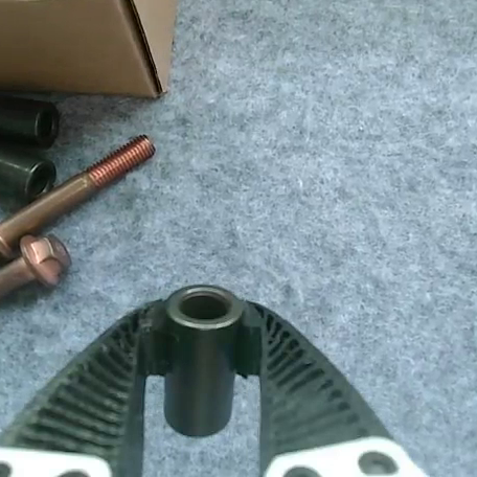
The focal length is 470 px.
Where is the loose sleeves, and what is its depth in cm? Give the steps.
Position in the image: (7, 117)
Edges: (3, 136), (10, 95)
Apparent span = √((10 - 3)² + (136 - 95)²) = 42 px
True span ≈ 1.6 cm
Distance = focal length × true span / apparent span = 470 × 1.6 / 42 = 17.9 cm
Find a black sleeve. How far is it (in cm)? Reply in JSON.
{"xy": [200, 361], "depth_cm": 10.7}
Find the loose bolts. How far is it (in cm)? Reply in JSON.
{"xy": [62, 200], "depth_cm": 17.6}
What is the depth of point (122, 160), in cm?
18.3
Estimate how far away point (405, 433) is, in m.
0.160
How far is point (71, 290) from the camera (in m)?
0.176
